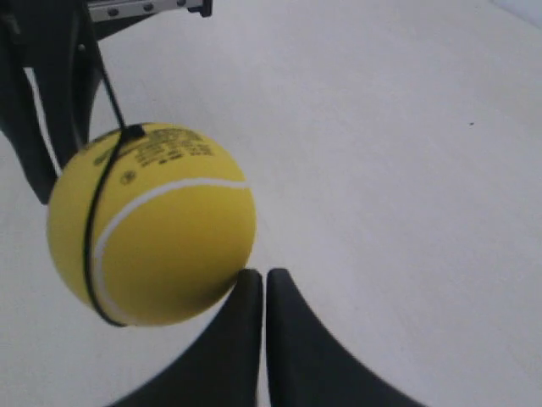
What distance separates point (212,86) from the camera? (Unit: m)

From the lens, point (212,86) is about 0.338 metres away.

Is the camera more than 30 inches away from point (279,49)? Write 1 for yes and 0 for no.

0

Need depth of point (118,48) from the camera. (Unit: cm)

Seen from the camera, point (118,48) lies at a depth of 39.0 centimetres.

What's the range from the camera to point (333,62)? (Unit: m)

The z-distance from the camera to point (333,62) is 0.352 metres.

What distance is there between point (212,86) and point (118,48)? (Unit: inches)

The distance of point (212,86) from point (118,48) is about 4.6 inches.

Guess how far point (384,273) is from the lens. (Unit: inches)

The camera is separated from point (384,273) by 8.2 inches.

